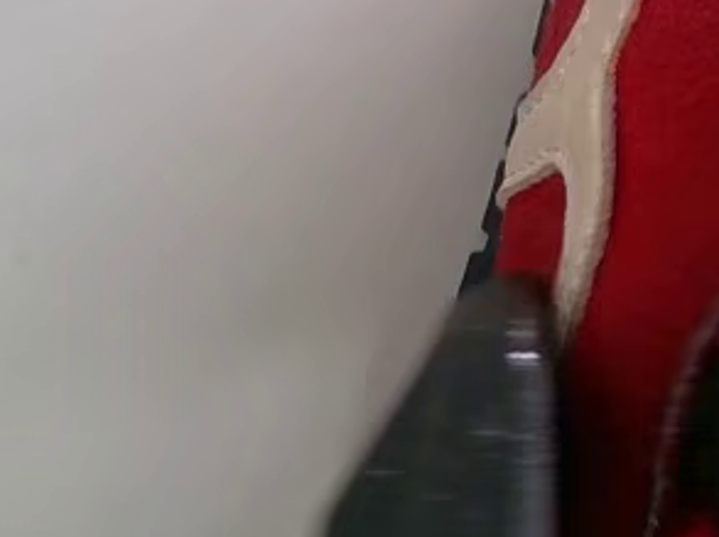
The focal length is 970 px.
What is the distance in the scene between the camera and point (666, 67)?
0.252ft

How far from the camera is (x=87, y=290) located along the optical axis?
10.3 cm

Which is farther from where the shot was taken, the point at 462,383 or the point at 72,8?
the point at 72,8

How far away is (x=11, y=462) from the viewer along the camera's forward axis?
0.103 meters

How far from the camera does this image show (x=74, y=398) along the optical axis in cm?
10.3

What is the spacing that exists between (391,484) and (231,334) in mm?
43

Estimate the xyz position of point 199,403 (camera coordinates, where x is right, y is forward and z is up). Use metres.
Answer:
(-0.016, 0.105, -0.014)

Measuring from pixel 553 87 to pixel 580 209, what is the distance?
16 mm

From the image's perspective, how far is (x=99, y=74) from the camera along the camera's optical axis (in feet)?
0.335

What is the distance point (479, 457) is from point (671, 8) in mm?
41

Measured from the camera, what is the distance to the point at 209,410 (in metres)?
0.105

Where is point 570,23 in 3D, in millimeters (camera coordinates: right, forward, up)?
(21, 94, 24)

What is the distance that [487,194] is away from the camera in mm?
109

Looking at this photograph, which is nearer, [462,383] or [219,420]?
[462,383]

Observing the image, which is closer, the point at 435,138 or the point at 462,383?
the point at 462,383

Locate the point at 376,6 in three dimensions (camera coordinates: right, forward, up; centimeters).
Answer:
(0.2, 10.7, 2.9)

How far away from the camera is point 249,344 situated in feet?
0.346

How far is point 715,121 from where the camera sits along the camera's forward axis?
7.2 centimetres

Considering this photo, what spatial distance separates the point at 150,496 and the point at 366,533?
0.153 ft

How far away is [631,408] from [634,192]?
18mm
